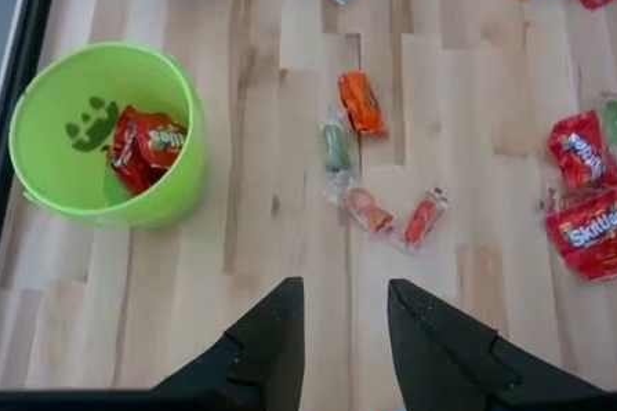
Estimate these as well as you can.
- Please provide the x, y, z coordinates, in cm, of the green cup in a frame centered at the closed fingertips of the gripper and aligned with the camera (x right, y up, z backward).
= (-18.0, 14.5, -28.3)
